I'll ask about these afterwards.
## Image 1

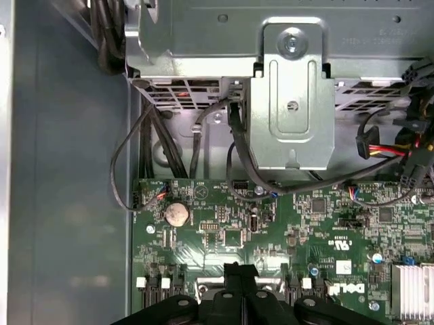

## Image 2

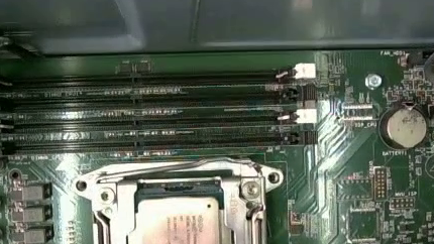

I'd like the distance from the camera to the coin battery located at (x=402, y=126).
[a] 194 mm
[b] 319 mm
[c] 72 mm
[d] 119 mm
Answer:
[a]
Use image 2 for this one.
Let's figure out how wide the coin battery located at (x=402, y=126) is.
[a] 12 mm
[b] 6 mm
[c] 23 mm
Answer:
[c]
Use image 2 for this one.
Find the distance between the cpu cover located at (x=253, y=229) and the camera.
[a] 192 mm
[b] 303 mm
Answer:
[a]
